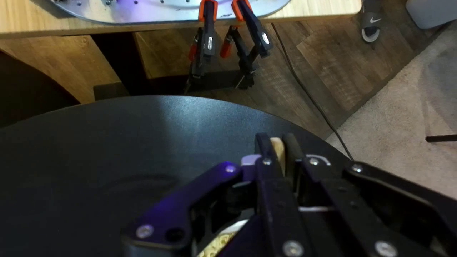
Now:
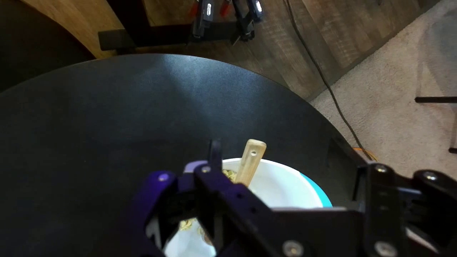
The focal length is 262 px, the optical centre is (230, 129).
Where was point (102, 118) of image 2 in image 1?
[83, 175]
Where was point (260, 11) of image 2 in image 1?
[267, 43]
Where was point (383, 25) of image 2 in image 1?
[380, 68]
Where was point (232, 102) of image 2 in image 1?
[241, 147]
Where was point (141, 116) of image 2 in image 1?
[131, 170]
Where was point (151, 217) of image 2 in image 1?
on the gripper
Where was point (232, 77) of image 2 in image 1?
[239, 118]
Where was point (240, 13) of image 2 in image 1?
[243, 50]
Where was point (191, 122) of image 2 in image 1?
[192, 174]
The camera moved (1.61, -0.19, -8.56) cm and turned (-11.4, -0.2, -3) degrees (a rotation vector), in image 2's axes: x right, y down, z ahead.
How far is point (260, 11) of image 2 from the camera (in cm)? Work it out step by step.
In image 1: (267, 43)
Lens distortion: small
Without the rotation = (267, 43) rotated by (11.4, 0.2, 3) degrees = (278, -17)
Parallax in y = -17 - 11 = -28 px
Pixels from centre = -17 - 129 = -146 px
Depth = (focal length * move down - pixels from centre * move ahead) / parallax = (262 * (-0.19) - (-146) * (-8.56)) / (-28) = (-49.78 - 1249.76) / (-28) = -1299.54 / (-28) = 46.4 cm
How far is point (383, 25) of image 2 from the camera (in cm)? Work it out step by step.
In image 1: (380, 68)
Lens distortion: small
Without the rotation = (380, 68) rotated by (11.4, 0.2, 3) degrees = (396, 18)
Parallax in x = 396 - 383 = 13 px
Pixels from centre = 396 - 230 = 166 px
Depth = (focal length * move right - pixels from centre * move ahead) / parallax = (262 * 1.61 - 166 * (-8.56)) / 13 = (421.82 - (-1420.96)) / 13 = 1842.78 / 13 = 141.8 cm
